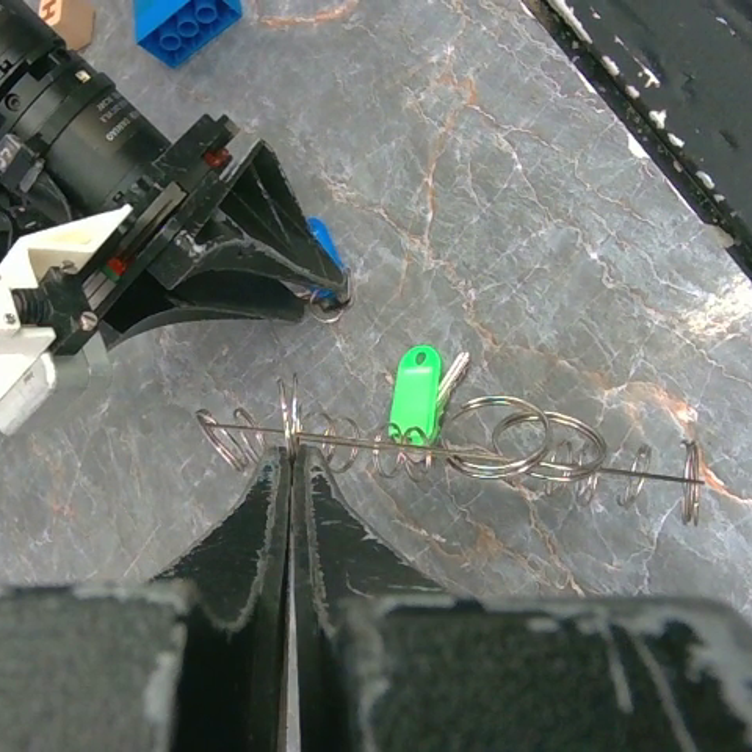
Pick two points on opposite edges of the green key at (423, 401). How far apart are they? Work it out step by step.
Physical size ~ 4.3 cm
Edge pixels: (413, 443), (436, 350)
Size in the image = sqrt((436 - 413)**2 + (443 - 350)**2) = 96 px
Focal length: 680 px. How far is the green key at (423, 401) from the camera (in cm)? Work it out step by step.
Distance = focal length * physical size / size in the image = 680 * 4.3 / 96 = 30.5 cm
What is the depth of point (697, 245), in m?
0.254
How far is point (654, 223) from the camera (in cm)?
26.4
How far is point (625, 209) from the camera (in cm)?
27.1
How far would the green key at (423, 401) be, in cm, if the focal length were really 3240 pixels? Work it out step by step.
Distance = focal length * physical size / size in the image = 3240 * 4.3 / 96 = 145.1 cm
